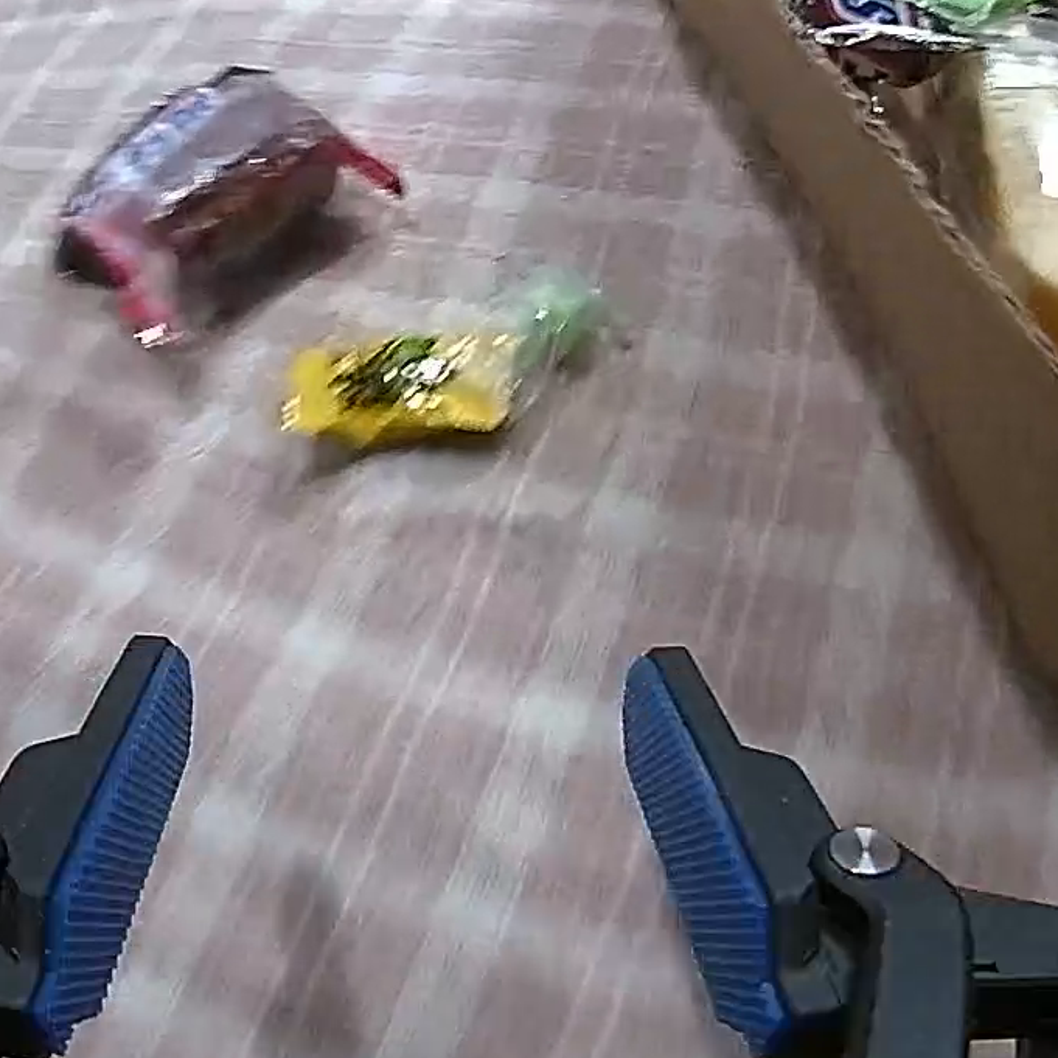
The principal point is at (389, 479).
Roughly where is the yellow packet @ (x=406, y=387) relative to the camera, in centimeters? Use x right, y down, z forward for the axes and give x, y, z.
0.2, -0.6, 19.1
